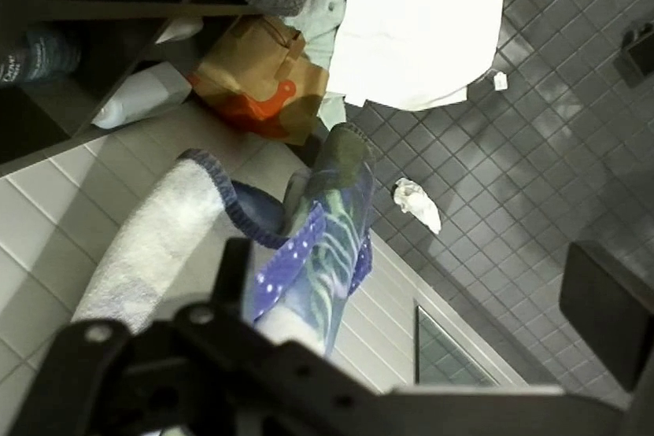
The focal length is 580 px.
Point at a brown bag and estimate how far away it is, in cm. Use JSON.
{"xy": [262, 68], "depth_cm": 100.5}
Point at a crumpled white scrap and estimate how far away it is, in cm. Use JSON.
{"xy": [417, 205], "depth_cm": 130.7}
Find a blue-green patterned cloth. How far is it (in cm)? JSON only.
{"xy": [339, 234], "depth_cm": 57.1}
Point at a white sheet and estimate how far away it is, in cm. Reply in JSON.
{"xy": [419, 36], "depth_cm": 116.0}
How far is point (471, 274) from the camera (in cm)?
137.3
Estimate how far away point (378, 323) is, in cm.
104.5
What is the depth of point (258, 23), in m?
1.017
